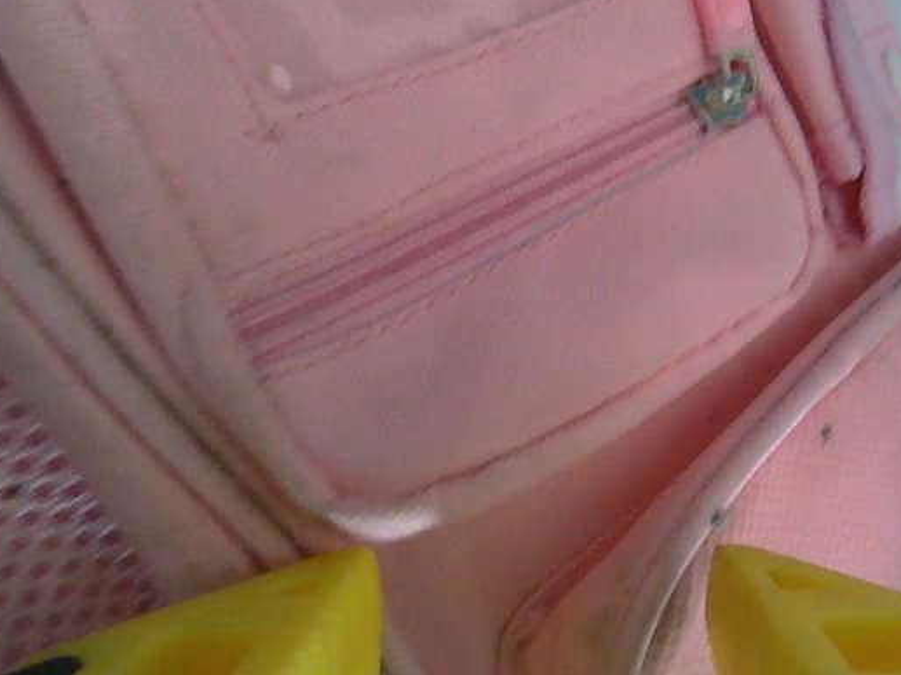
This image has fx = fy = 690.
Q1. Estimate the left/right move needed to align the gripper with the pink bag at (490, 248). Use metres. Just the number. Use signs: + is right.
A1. -0.007

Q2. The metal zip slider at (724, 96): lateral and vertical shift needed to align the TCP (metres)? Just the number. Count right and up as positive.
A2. (+0.032, +0.056)

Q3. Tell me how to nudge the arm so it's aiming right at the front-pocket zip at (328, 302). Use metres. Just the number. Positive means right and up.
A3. (-0.026, +0.039)

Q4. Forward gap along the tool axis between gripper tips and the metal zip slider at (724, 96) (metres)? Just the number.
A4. 0.056

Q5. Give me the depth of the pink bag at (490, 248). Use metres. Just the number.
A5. 0.095

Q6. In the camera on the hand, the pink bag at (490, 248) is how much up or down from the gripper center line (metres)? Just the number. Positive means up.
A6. +0.040

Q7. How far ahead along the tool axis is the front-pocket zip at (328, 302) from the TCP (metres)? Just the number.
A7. 0.006

